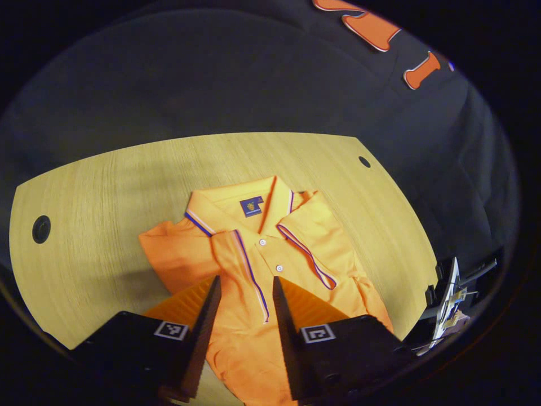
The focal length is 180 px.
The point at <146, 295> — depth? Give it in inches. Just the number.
6.3
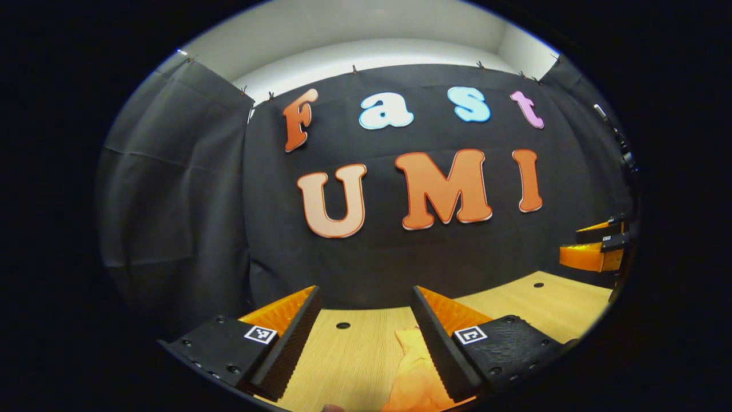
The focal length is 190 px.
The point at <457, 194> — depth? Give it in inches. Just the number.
26.4
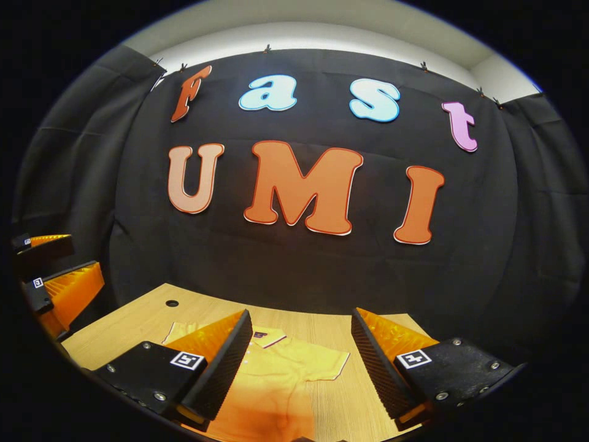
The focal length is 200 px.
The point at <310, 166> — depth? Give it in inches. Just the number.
22.3
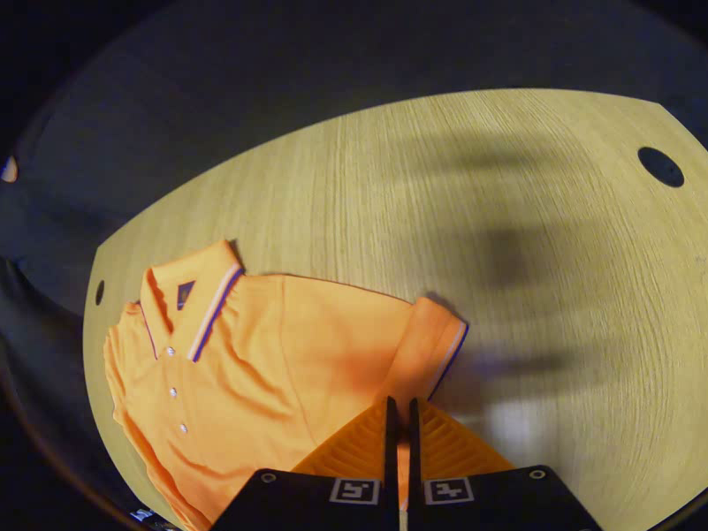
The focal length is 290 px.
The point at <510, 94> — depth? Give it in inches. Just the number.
7.5
